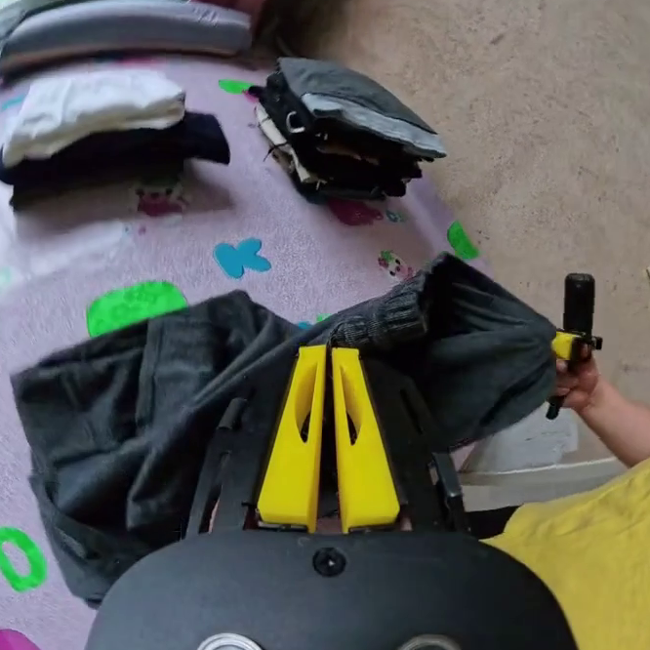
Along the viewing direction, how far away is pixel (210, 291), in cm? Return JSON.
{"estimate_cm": 36}

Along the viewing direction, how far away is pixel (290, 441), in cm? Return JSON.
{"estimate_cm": 8}

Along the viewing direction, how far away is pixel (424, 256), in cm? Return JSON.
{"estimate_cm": 69}

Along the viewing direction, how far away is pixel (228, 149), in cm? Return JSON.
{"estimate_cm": 39}

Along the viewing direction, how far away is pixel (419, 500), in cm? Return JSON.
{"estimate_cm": 6}

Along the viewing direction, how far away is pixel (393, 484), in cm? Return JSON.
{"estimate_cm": 6}

